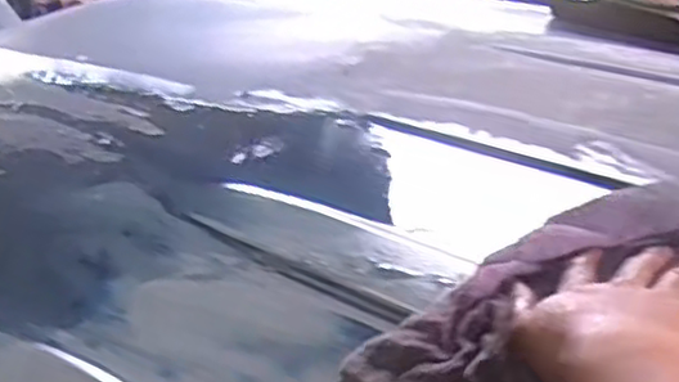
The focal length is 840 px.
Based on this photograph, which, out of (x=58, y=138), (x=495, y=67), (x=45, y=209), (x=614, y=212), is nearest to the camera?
(x=614, y=212)

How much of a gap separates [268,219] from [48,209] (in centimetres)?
19.0

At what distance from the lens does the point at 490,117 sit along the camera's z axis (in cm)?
80.8

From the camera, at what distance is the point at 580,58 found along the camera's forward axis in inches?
37.52

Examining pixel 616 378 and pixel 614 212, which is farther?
pixel 614 212

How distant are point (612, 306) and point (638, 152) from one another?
290 mm

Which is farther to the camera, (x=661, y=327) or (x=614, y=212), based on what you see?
(x=614, y=212)

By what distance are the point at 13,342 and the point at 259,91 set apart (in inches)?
16.90

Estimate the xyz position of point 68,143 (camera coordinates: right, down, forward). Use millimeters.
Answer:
(-265, -47, 801)

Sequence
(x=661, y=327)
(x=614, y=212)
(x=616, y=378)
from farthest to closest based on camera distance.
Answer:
(x=614, y=212) > (x=661, y=327) > (x=616, y=378)

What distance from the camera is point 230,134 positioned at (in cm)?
80.0

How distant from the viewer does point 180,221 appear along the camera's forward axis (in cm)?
66.4

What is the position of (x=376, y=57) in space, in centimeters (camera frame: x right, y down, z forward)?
(3.7, -14.7, 97.4)

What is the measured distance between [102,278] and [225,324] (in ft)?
0.399

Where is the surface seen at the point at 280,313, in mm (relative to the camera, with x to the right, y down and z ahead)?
(-39, 80, 543)

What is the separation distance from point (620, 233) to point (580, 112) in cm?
24.4

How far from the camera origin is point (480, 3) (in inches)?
53.84

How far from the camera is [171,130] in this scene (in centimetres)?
81.9

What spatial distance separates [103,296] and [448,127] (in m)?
0.368

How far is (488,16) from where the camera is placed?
131.4 centimetres

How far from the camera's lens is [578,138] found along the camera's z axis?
2.479ft

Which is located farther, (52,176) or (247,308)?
(52,176)

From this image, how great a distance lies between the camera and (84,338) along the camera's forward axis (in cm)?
53.0
